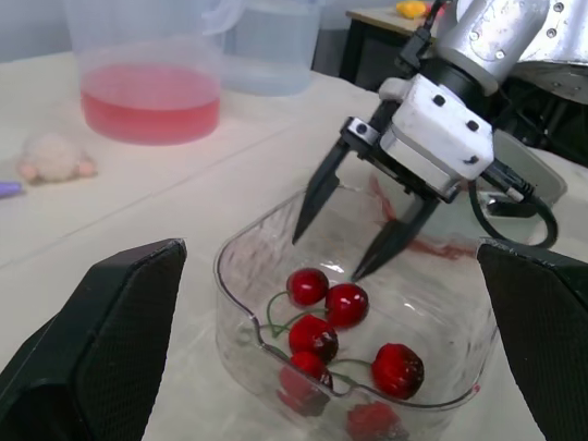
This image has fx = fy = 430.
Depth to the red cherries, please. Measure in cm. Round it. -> 29cm.
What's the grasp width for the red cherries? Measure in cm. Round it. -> 3cm.
